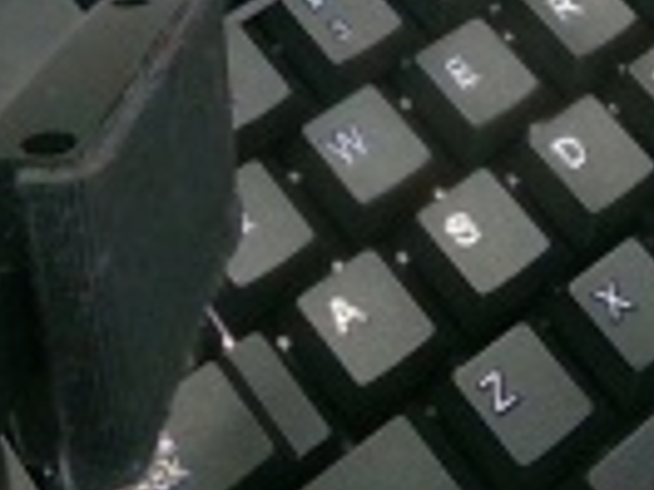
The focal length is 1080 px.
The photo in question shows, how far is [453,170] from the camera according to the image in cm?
14.6

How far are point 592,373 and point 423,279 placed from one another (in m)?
0.025

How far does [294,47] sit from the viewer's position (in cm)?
15.2

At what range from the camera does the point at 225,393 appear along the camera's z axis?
13.3 cm

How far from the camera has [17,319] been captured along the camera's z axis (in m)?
0.082

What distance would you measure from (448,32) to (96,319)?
8.7cm

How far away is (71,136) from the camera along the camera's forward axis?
0.082 m

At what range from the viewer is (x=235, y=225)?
0.380ft

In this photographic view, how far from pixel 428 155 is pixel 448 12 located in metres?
0.024

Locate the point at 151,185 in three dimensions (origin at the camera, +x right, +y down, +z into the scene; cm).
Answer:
(-1.4, -0.5, 9.0)

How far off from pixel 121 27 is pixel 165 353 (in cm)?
2.9

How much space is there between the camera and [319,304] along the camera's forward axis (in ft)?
0.446

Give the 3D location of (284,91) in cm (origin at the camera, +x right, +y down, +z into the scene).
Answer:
(-0.5, -2.1, 14.6)

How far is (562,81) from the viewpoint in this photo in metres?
0.149

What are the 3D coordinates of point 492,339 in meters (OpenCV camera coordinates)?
(0.022, 0.012, 0.139)

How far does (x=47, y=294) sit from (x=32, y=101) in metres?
0.016

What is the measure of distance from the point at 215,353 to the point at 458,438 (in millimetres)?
32

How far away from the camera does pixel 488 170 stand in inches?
5.57
